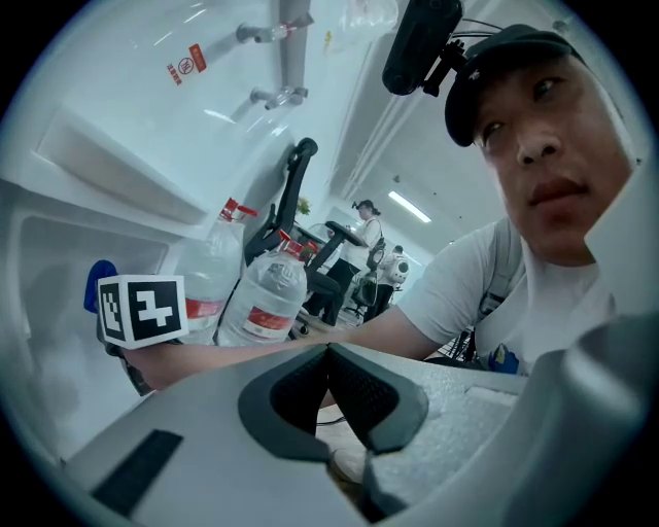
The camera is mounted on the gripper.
depth of the surface at (231,169)
Use cm.

Roughly 21.5 cm.

Need depth of the surface at (376,179) from the camera. Use cm.

Looks like 351.9 cm.

Which is nearest the camera out of the surface at (289,133) and the surface at (427,203)?

Closer: the surface at (289,133)

Looking at this photo, is the surface at (267,206) farther from the camera than the surface at (210,297)?

Yes.

